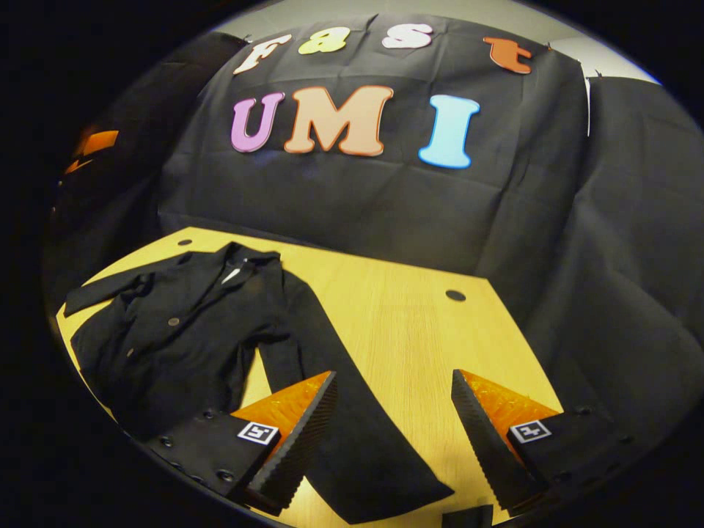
less depth (the point at (237, 196) vs the light wood-grain worktop seen at (411, 323)): The light wood-grain worktop seen at (411, 323)
the point at (551, 263) distance to camera: 25.1 inches
depth offset the point at (552, 246) relative to the point at (215, 292): 6.7 inches
measured distance the light wood-grain worktop seen at (411, 323) to the point at (552, 246): 25.2 inches
